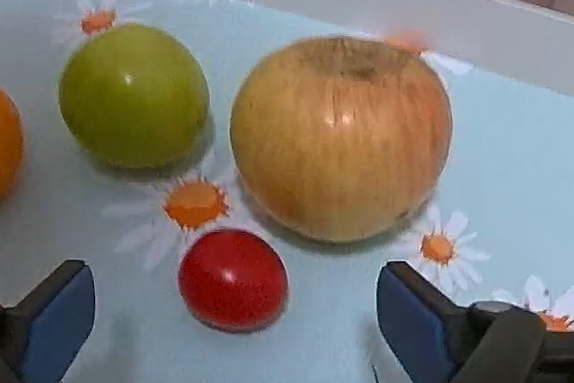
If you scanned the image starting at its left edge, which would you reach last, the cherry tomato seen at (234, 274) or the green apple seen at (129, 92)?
the cherry tomato
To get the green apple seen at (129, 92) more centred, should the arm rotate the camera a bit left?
yes
